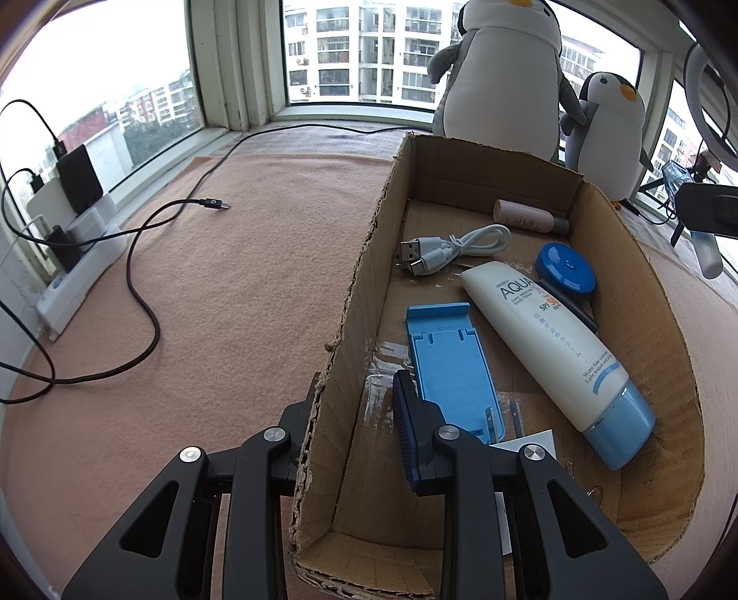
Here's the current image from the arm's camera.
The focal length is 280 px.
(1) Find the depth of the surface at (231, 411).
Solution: 12.4 cm
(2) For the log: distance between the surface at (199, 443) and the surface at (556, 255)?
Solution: 24.9 cm
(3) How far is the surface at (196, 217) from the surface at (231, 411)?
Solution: 19.8 cm
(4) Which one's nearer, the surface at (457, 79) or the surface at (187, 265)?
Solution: the surface at (187, 265)
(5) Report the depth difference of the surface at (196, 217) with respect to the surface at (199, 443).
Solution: 11.8 cm
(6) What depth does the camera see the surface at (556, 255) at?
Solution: 16.7 cm
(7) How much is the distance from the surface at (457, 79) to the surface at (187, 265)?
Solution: 36.0 cm
